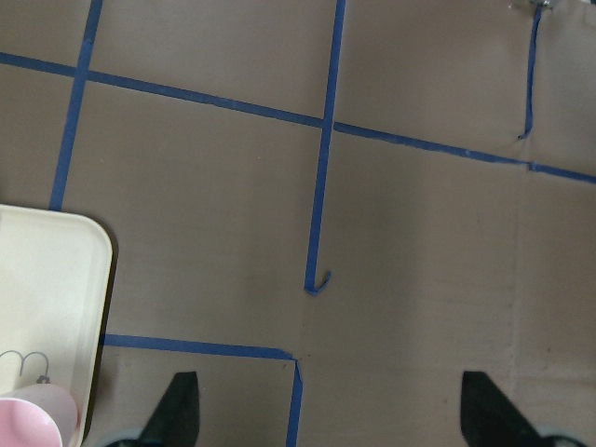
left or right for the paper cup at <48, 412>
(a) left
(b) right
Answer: (a) left
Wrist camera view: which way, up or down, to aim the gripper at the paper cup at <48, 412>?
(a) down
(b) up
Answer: (a) down
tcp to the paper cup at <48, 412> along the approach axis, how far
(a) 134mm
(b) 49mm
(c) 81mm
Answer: (a) 134mm
